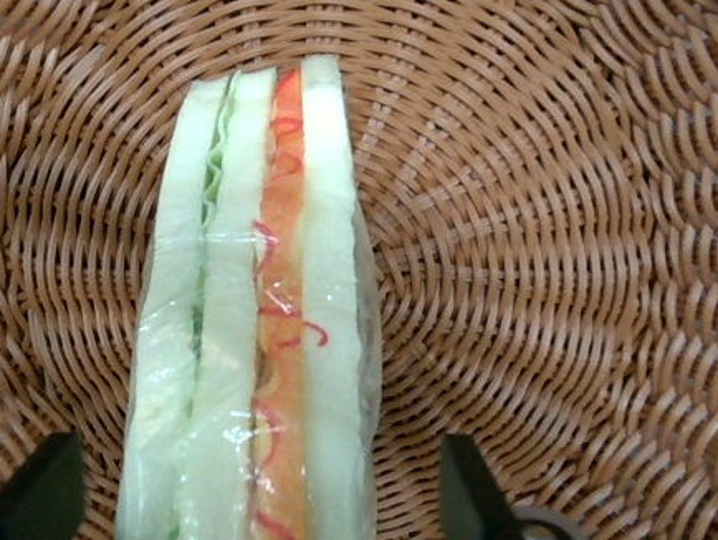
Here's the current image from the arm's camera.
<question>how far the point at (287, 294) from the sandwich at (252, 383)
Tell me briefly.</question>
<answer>About 22 mm, straight-line.</answer>
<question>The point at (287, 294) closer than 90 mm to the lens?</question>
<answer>No.</answer>
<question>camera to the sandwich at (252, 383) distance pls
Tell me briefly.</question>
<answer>Somewhere near 131 mm.</answer>
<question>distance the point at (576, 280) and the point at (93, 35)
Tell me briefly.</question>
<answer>Roughly 176 mm in a straight line.</answer>
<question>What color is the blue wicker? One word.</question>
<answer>Brown</answer>
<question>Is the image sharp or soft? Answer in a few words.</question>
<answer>Slightly soft and grainy</answer>
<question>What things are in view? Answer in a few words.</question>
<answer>Wrapped sandwich, woven wicker surface, dark gripper fingers</answer>
